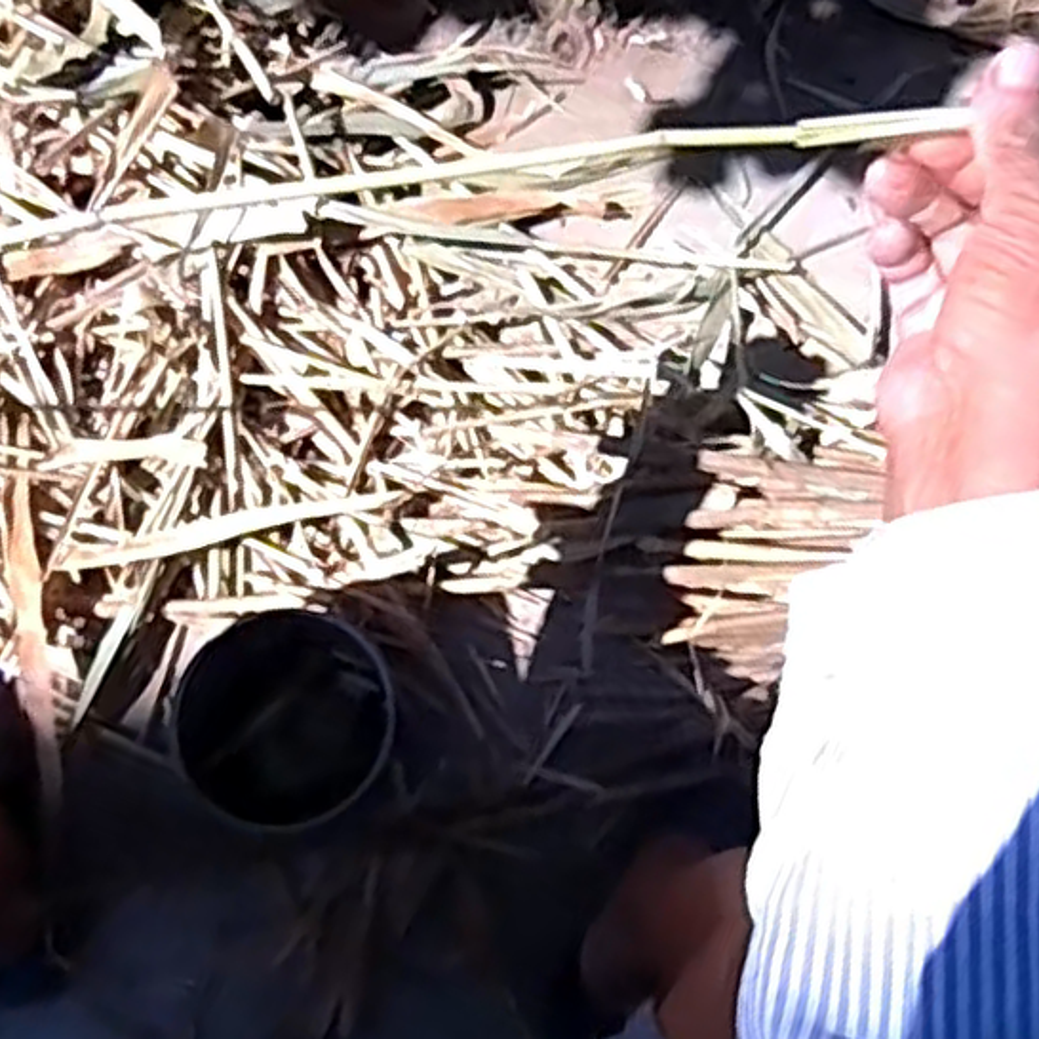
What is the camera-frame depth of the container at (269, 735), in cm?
87.3
